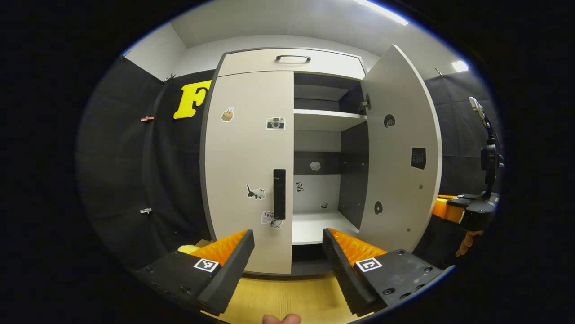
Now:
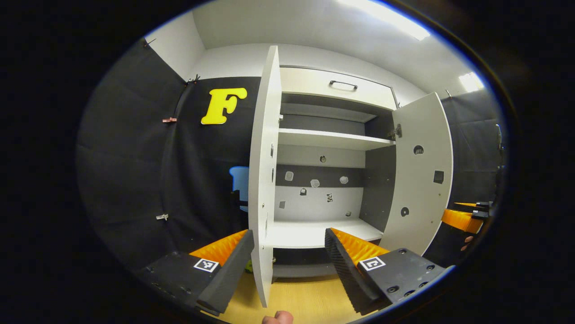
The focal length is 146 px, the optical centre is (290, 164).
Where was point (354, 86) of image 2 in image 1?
moved
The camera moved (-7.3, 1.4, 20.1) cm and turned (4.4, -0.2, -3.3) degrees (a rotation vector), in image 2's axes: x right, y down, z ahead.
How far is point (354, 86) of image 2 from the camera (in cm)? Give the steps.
In image 1: it moved, so can't triangulate
Estimated depth ≈ 7.8 cm
